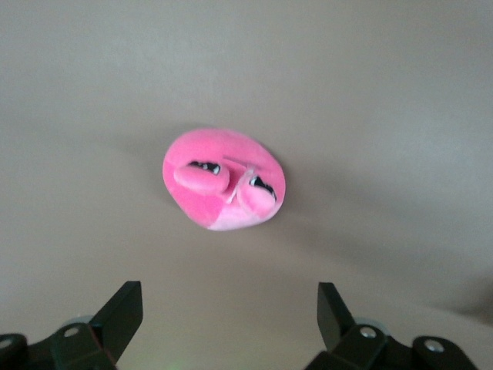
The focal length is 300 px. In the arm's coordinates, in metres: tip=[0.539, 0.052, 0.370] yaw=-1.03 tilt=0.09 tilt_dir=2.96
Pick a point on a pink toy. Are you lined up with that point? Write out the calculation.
Pink toy: at (221, 176)
Going straight down, the gripper lands at: (249, 217)
Gap right in the image ≈ -0.029 m
Gap up in the image ≈ 0.048 m
Image right, in the arm's axes = (cos(yaw), sin(yaw)) = (cos(-1.03), sin(-1.03)) = (0.515, -0.857)
Image up, in the arm's axes = (-sin(yaw), cos(yaw)) = (0.857, 0.515)
Move = gap right × image right + gap up × image up = -0.029 × (0.515, -0.857) + 0.048 × (0.857, 0.515) = (0.026, 0.050) m
Goal = tip + move = (0.539, 0.052) + (0.026, 0.050) = (0.565, 0.102) m
Length of the move = √(0.026² + 0.050²) = 0.056 m
Lined up (within 0.02 m)? 0.056 ≥ 0.02, so no
